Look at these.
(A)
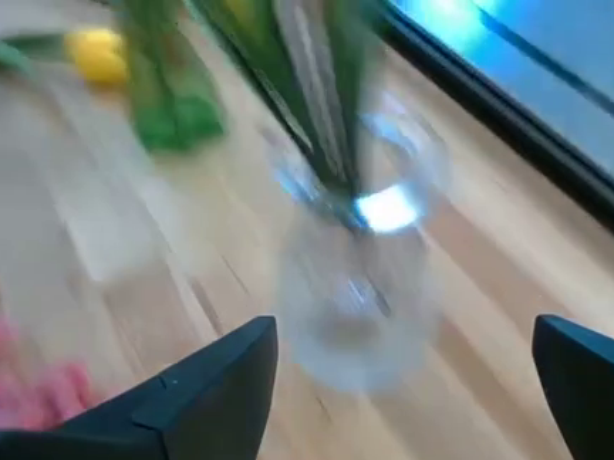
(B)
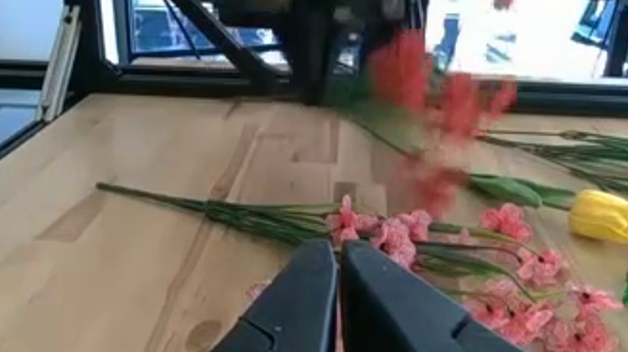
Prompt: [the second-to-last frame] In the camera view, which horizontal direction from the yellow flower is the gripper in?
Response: Right

